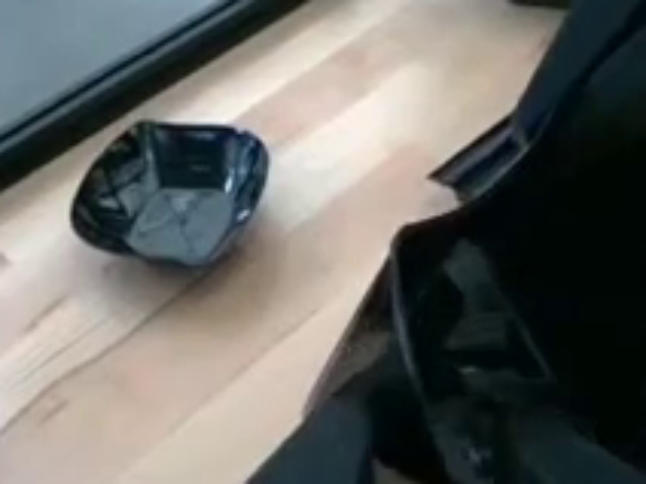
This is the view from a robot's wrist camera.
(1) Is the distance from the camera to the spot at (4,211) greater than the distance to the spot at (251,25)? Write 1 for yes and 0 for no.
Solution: 0
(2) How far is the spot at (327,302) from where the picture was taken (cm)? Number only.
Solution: 39.7
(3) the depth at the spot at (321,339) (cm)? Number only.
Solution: 38.3
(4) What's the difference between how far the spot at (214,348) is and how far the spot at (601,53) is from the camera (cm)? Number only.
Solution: 24.9
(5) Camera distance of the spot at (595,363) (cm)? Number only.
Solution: 14.2
